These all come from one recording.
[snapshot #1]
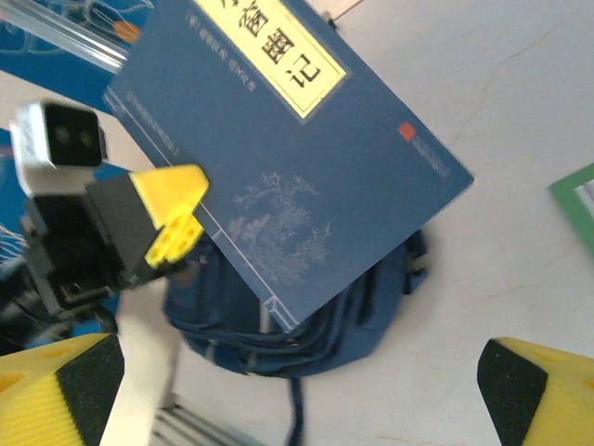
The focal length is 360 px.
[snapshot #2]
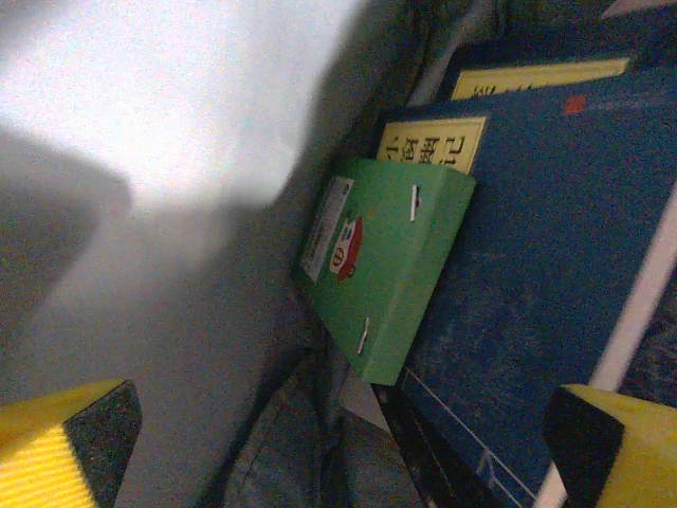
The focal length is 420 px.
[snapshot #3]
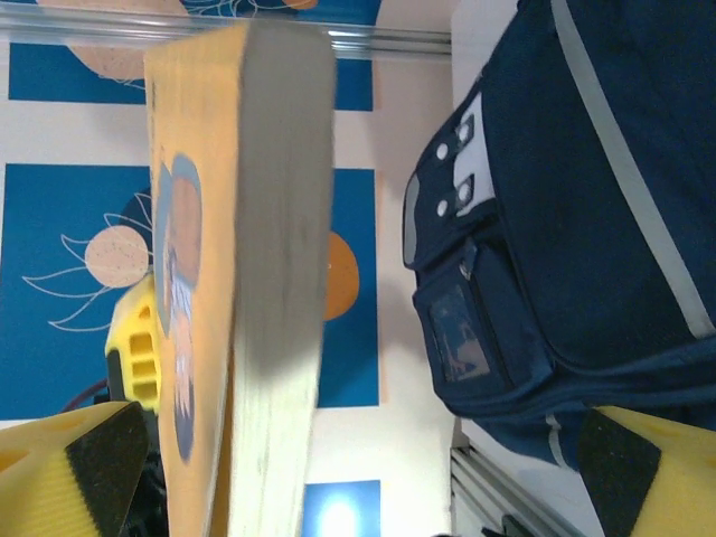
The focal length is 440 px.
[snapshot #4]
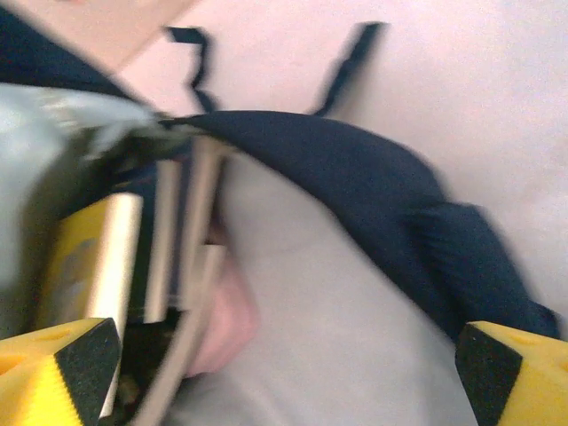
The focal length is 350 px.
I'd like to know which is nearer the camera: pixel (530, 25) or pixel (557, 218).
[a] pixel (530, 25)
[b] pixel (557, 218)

b

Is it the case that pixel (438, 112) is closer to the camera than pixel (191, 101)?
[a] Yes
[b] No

a

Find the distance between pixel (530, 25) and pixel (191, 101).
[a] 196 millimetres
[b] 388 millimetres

b

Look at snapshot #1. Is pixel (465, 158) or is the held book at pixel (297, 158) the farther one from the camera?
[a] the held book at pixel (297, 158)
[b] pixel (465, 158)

b

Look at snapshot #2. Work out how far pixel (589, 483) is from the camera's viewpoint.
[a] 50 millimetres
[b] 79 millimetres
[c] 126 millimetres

b

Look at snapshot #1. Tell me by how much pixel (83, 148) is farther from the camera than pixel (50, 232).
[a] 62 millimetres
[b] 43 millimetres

b

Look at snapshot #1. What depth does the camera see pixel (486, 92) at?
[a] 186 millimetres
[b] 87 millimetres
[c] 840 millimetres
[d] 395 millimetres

d

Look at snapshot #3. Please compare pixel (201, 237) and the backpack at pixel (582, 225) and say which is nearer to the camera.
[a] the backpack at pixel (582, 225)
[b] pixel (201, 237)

b

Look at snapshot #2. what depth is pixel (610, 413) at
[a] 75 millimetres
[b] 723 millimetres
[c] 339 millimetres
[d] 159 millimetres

a

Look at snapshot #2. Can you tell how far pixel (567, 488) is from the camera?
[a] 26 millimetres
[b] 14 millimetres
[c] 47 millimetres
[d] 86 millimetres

d

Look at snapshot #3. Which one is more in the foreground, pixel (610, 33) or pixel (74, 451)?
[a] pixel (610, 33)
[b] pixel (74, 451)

b

